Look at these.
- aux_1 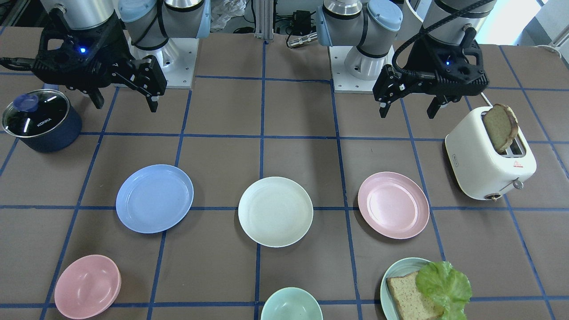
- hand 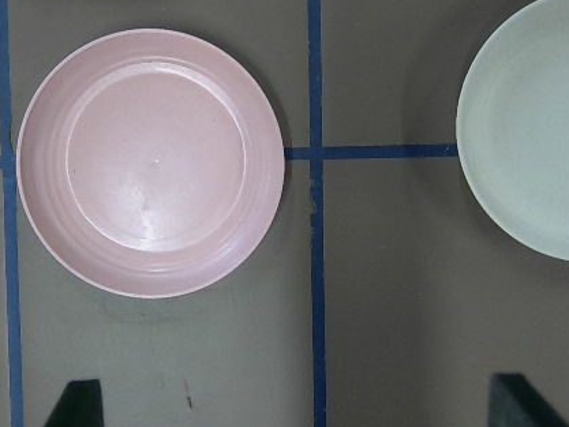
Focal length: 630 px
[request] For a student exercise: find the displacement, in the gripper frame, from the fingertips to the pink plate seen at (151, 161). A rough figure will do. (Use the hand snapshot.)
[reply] In the tool frame, the pink plate seen at (151, 161) is offset from the fingertips by 9 centimetres left, 2 centimetres up and 34 centimetres forward.
